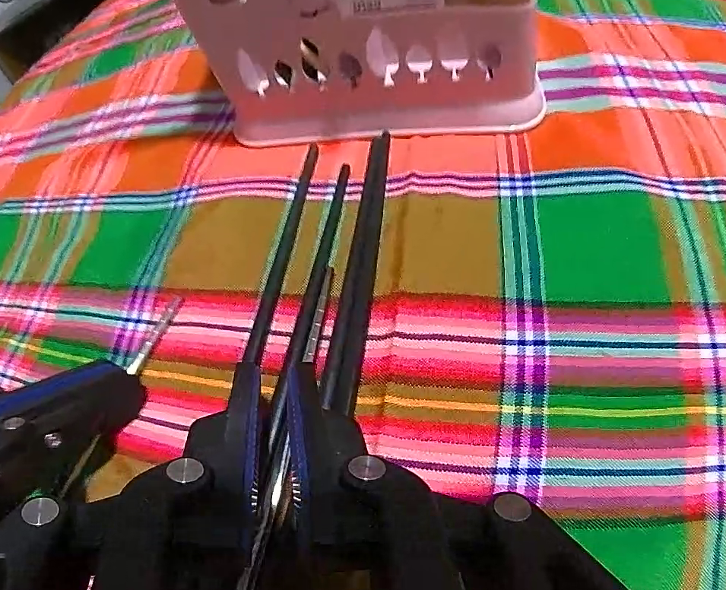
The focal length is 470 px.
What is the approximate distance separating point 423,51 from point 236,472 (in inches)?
6.15

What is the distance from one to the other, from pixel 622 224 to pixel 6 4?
174.5 centimetres

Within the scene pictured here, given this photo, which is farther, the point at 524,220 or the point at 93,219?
the point at 93,219

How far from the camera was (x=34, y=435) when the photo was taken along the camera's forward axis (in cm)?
10.3

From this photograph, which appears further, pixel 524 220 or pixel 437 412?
pixel 524 220

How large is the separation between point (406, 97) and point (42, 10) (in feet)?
4.955

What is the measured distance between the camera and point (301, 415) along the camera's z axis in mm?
99

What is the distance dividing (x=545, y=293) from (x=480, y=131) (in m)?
0.079

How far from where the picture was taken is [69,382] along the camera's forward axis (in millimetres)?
126

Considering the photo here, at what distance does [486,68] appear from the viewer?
0.164m

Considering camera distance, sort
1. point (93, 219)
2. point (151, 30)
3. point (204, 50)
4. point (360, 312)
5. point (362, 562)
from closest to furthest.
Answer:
point (362, 562) → point (360, 312) → point (204, 50) → point (93, 219) → point (151, 30)

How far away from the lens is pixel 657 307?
0.418 ft

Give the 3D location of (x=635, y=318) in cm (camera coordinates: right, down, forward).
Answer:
(8.5, 0.9, 12.8)

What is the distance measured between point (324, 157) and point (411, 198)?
47 mm

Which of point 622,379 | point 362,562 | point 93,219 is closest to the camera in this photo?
point 362,562

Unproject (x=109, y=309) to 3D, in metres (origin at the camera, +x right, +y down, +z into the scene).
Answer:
(-0.102, 0.007, 0.170)

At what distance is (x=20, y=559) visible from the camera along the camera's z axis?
0.048 m

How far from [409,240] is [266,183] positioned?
6.9 cm

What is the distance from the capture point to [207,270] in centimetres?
17.0

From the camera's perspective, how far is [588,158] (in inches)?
6.40

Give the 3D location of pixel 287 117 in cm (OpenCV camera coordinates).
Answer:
(-3.2, -7.9, 19.6)

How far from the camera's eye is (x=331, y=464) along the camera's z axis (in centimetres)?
8.6

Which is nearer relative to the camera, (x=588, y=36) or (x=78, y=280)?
(x=78, y=280)
